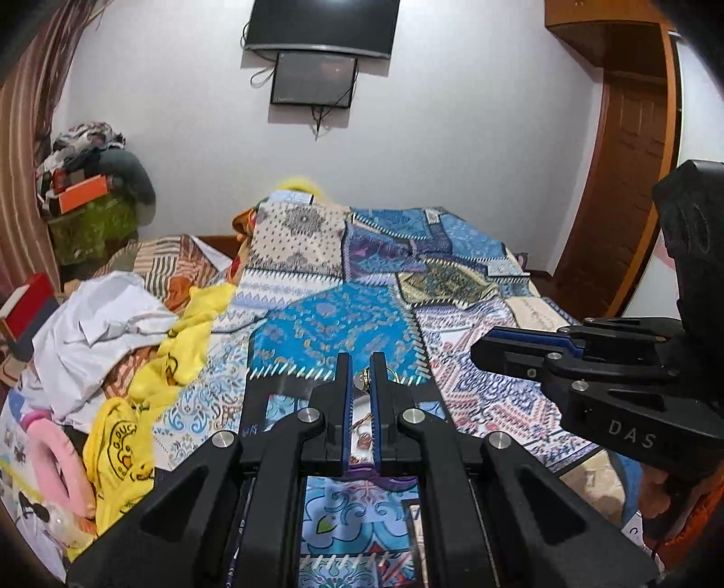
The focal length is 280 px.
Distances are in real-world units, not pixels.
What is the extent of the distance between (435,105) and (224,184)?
1.241 metres

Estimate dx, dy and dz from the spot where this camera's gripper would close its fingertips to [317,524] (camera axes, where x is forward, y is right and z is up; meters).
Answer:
(0.032, -0.036, -0.152)

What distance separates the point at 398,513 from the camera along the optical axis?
17.4 centimetres

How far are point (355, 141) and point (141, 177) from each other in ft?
3.864

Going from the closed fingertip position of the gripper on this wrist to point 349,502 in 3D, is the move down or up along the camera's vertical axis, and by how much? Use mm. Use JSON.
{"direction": "down", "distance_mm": 141}

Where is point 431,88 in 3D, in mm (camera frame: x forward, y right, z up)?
(1191, 373, 1107)

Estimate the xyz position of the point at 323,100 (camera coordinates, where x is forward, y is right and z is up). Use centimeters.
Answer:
(110.2, -19.0, 92.2)

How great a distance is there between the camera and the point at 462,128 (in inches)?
52.89

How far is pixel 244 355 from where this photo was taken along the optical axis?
298 millimetres

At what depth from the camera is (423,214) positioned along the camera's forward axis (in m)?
0.914

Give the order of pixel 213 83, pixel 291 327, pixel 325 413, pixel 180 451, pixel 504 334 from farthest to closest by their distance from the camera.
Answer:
pixel 213 83, pixel 291 327, pixel 180 451, pixel 504 334, pixel 325 413

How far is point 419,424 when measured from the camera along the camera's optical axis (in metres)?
0.073

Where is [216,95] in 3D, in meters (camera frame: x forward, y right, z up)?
(1.016, -0.749, 1.006)

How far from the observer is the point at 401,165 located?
4.691 feet

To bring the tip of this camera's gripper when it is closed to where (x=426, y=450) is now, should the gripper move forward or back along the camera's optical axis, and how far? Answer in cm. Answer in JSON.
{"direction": "back", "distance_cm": 6.8}

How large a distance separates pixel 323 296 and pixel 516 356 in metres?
0.342

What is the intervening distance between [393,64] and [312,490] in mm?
1642

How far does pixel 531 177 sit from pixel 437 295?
5.517 ft

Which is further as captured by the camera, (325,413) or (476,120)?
(476,120)

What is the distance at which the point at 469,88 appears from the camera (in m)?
1.203

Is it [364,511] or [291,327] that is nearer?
[364,511]

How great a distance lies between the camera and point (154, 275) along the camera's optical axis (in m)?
0.727

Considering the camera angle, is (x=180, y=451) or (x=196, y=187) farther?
(x=196, y=187)

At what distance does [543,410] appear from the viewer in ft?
0.778

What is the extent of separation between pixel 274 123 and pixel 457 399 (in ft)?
4.725

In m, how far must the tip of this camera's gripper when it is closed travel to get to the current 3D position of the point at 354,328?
0.244

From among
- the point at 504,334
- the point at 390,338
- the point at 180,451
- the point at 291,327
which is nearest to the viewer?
the point at 504,334
